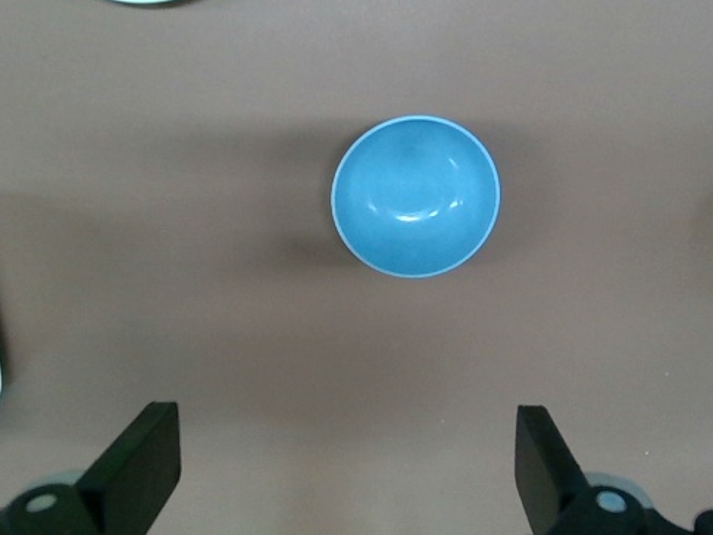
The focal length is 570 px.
gripper advance to level with the blue bowl at (x=416, y=184):
33.6 cm.
wrist-cam end effector alignment to the blue bowl at (x=416, y=184):
Right by 3.6 cm, up by 4.8 cm.
